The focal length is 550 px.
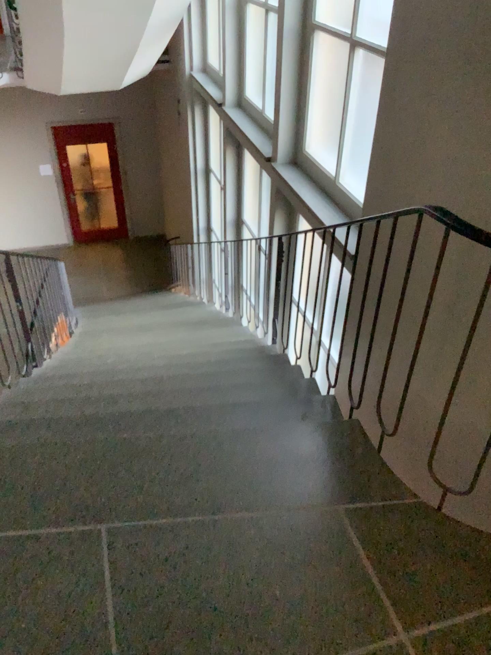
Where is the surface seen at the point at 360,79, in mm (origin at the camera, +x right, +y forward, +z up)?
(664, 3127, 1378)

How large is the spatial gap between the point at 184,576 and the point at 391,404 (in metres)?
1.45

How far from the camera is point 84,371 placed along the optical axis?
334cm

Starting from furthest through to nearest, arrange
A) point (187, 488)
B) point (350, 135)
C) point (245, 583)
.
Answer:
point (350, 135)
point (187, 488)
point (245, 583)

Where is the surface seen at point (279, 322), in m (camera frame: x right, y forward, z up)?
(0.23, 3.69, -0.01)

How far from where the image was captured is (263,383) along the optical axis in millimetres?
2793

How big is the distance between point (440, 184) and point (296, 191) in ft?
6.22

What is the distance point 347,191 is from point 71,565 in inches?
107

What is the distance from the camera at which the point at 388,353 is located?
2.34 meters

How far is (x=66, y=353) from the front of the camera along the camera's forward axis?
3984mm

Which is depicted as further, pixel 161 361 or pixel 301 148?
pixel 301 148

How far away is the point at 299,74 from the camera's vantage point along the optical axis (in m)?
3.81

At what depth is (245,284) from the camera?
4836 mm

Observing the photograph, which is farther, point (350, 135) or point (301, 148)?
point (301, 148)

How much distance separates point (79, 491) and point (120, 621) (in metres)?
0.46

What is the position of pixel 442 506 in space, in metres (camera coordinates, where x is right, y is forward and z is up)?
(0.83, 2.28, -0.78)

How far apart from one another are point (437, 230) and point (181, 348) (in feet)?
7.39

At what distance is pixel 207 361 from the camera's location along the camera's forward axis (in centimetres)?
347

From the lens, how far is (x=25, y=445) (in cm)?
194

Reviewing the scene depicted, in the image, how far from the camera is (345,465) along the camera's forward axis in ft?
6.19

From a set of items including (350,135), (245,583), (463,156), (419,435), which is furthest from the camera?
(350,135)

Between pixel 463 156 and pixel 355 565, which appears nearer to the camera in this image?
pixel 355 565

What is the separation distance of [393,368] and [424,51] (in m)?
1.35
